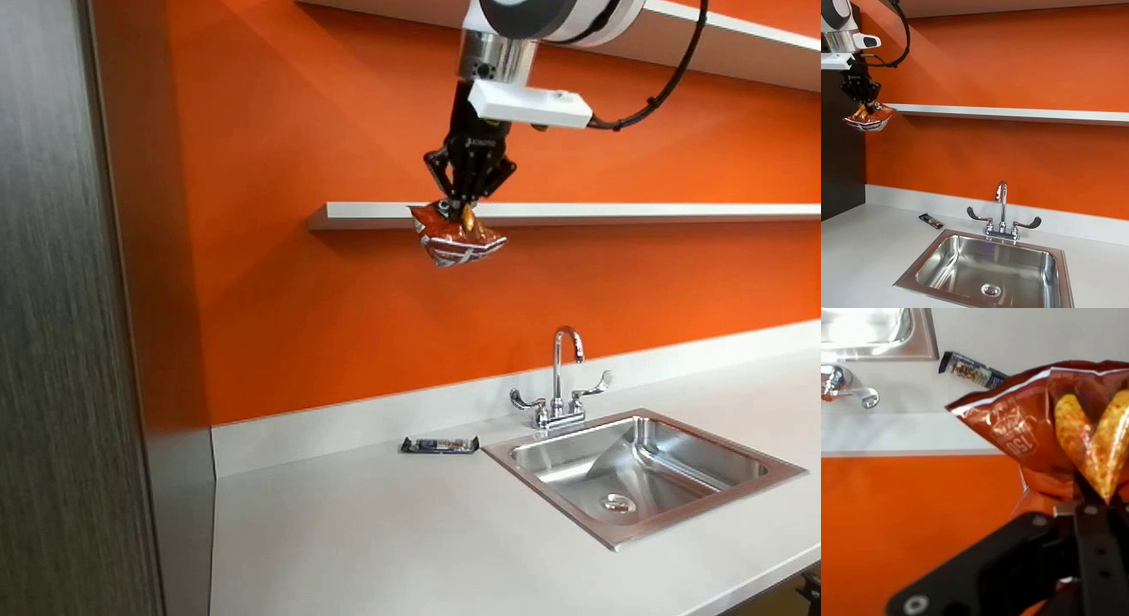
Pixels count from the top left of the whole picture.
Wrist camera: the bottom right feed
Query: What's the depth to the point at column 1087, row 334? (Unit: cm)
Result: 62.3cm
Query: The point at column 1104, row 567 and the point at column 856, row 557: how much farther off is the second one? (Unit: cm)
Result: 51.7cm
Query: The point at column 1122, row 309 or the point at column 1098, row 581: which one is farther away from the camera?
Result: the point at column 1122, row 309
